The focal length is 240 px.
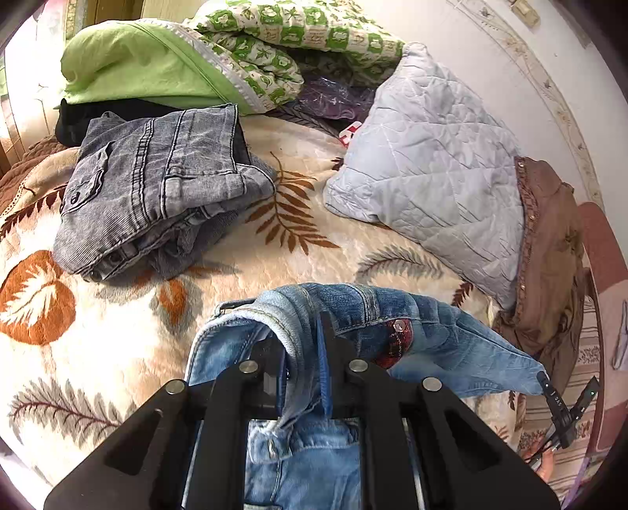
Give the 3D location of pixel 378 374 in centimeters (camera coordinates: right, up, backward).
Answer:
(2.5, -3.8, -6.8)

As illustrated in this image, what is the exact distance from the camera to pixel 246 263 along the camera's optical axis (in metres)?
0.273

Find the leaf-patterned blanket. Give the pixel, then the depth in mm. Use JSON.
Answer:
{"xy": [117, 334], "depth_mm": 172}

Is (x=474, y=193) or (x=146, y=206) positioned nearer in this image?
(x=146, y=206)

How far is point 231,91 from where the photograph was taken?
275mm

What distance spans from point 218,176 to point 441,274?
42.4cm

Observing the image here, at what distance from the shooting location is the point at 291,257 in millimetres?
302

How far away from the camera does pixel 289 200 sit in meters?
0.332

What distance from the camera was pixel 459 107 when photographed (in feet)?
1.019

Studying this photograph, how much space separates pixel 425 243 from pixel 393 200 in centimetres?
11.3

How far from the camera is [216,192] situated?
0.571ft

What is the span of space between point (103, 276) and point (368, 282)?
329 mm

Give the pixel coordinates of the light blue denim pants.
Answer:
(431,345)

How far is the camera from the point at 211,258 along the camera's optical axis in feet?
0.838

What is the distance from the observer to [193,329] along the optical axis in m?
0.215

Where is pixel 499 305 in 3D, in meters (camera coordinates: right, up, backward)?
(0.485, -0.120, -0.435)

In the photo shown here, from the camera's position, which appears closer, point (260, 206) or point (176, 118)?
point (176, 118)

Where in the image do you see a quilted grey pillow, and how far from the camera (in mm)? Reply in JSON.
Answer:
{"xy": [428, 168], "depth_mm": 321}

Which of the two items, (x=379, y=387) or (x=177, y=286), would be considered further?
(x=177, y=286)

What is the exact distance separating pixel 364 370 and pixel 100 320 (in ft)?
0.794
